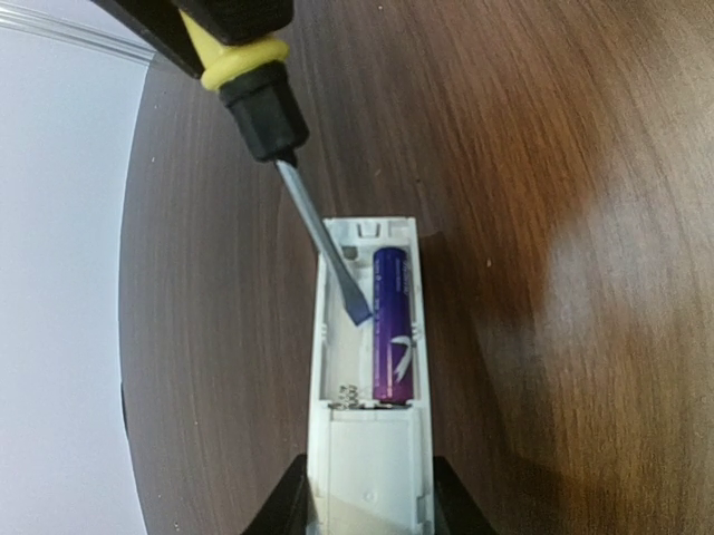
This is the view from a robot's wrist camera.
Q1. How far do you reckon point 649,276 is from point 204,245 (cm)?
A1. Best guess: 25.8 cm.

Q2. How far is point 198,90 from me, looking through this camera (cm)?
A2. Looks like 31.2 cm.

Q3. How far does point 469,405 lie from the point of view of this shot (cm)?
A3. About 11.3 cm.

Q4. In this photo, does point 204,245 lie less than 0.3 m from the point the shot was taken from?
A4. Yep.

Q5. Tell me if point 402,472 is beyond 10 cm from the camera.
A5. Nope.

